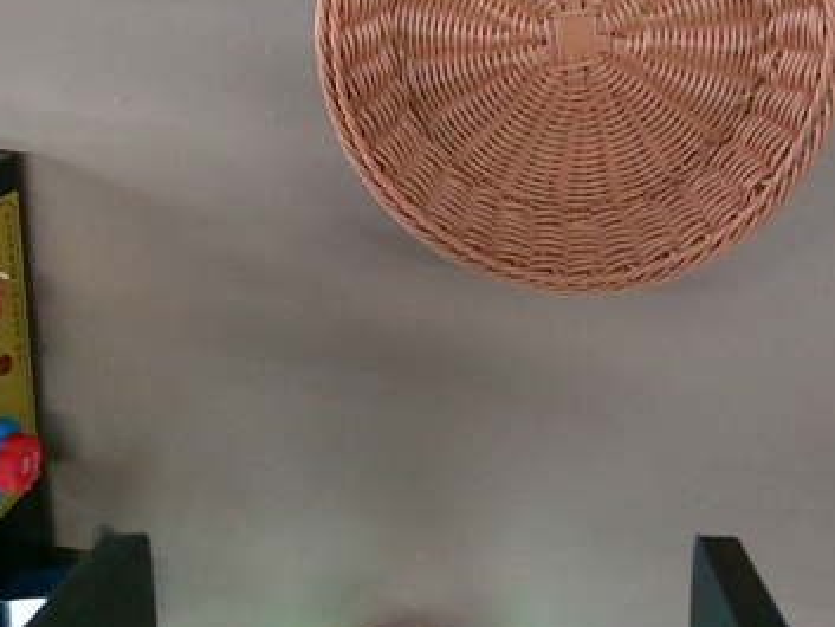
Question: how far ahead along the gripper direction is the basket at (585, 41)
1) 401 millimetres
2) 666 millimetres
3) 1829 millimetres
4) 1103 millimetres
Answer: 1) 401 millimetres

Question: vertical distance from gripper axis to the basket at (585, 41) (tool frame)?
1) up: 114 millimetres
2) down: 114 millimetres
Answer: 1) up: 114 millimetres

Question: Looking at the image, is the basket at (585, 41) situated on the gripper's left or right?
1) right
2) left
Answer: 1) right

